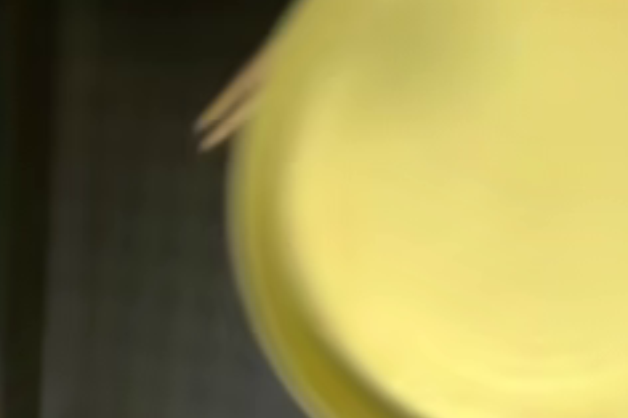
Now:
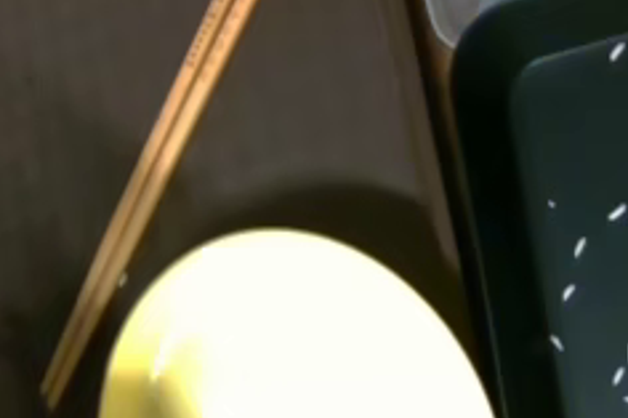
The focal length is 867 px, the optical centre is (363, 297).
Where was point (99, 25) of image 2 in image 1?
out of view
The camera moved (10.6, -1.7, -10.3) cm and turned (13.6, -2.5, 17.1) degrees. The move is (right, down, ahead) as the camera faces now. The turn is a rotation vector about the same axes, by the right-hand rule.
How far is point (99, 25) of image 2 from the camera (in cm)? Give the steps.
Same point in image 1: out of view, so can't triangulate
Estimated depth ≈ 40.0 cm
